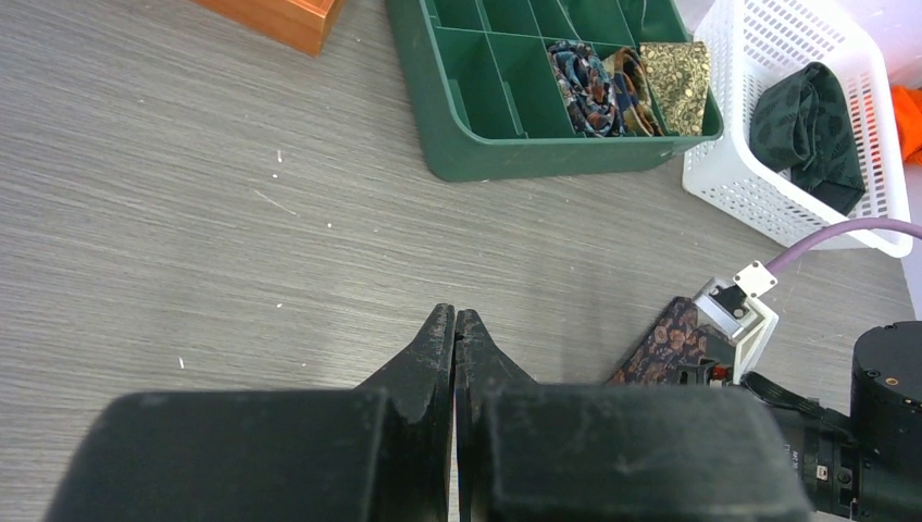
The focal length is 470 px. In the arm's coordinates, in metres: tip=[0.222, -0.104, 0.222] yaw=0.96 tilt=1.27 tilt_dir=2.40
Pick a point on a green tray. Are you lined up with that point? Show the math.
Green tray: at (500, 89)
Where the gripper would land if lowered straight down: (337, 389)
Gap right in the image ≈ 0.097 m
Gap up in the image ≈ 0.239 m
Image right, in the arm's axes = (cos(yaw), sin(yaw)) = (cos(0.96), sin(0.96)) = (0.574, 0.819)
Image up, in the arm's axes = (-sin(yaw), cos(yaw)) = (-0.819, 0.574)
Move = gap right · image right + gap up · image up = 0.097 · (0.574, 0.819) + 0.239 · (-0.819, 0.574) = (-0.140, 0.217) m
Target = tip + move = (0.222, -0.104) + (-0.140, 0.217) = (0.082, 0.113) m
Distance to move = √((-0.140)² + 0.217²) = 0.258 m
Lined up (within 0.02 m)? 0.258 ≥ 0.02, so no
